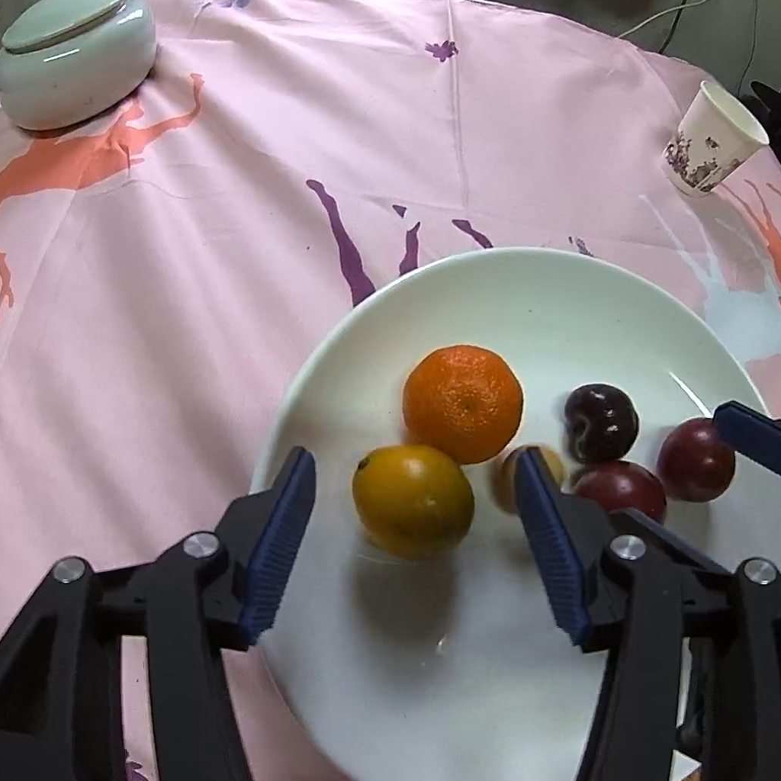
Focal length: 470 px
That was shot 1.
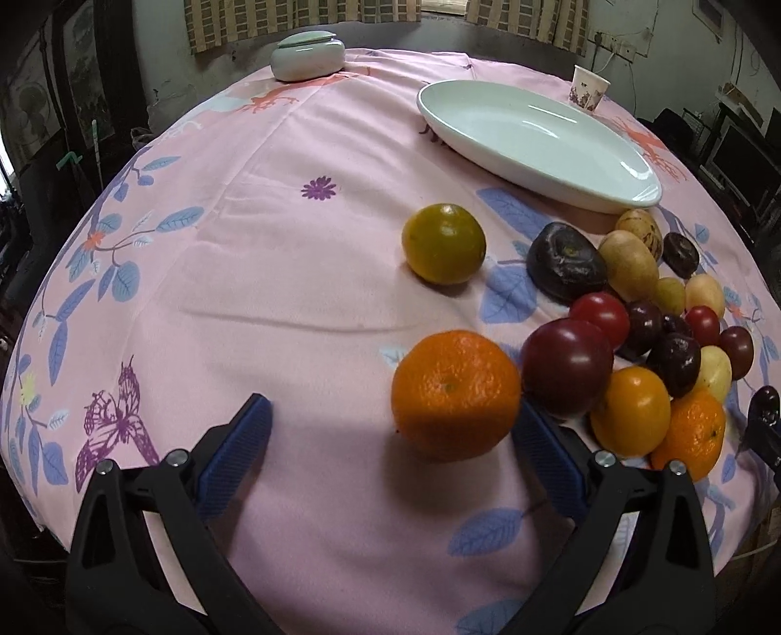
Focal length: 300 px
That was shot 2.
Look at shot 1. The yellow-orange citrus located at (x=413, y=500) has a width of 4 centimetres.
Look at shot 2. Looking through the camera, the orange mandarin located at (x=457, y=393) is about 9 centimetres away.
